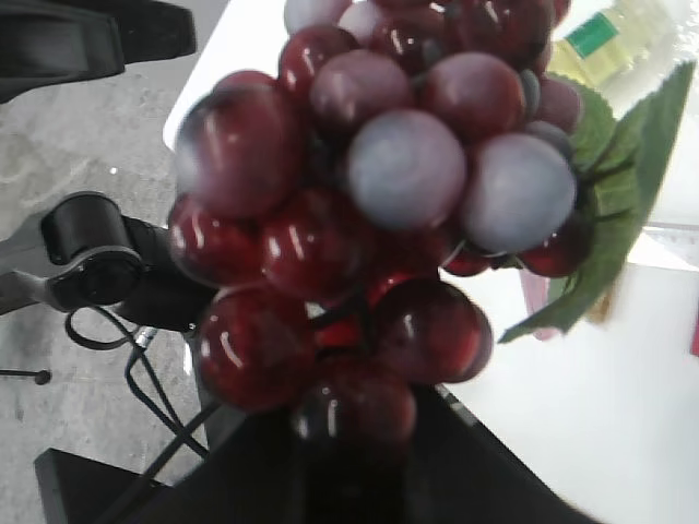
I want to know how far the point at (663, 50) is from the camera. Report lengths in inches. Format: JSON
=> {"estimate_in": 15.2}
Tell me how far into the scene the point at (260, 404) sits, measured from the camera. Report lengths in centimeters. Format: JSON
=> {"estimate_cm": 8.1}
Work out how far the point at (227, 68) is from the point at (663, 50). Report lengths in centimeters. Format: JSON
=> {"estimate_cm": 53.5}
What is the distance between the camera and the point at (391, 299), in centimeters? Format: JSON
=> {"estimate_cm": 9.1}
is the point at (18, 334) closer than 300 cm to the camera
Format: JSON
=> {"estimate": true}
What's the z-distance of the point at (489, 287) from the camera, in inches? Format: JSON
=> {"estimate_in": 16.7}
